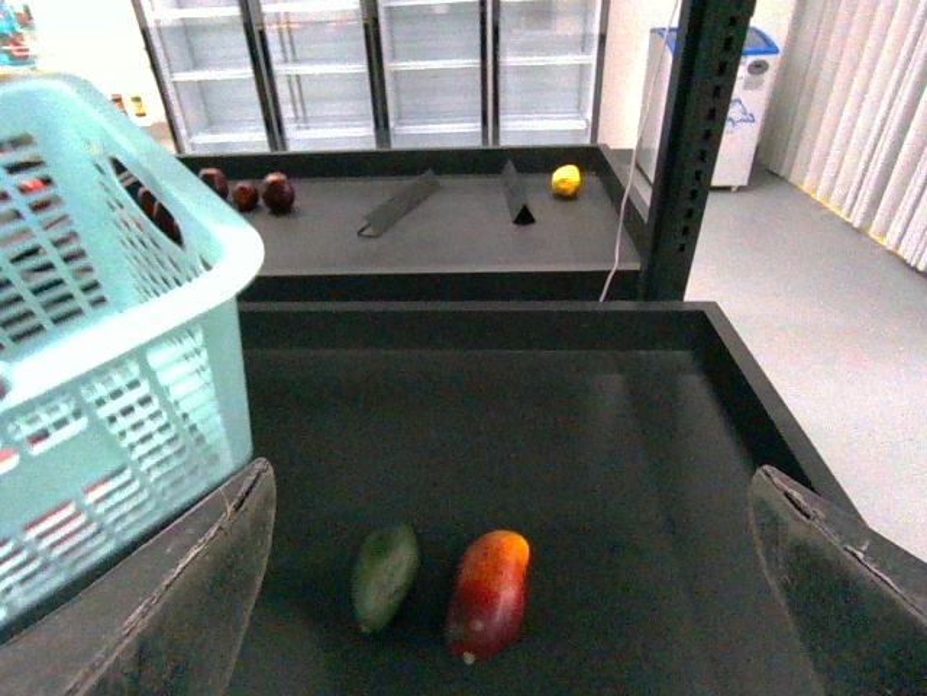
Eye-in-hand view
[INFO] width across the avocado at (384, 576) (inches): 2.1
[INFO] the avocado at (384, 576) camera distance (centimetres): 49.2
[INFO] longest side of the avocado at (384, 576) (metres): 0.095
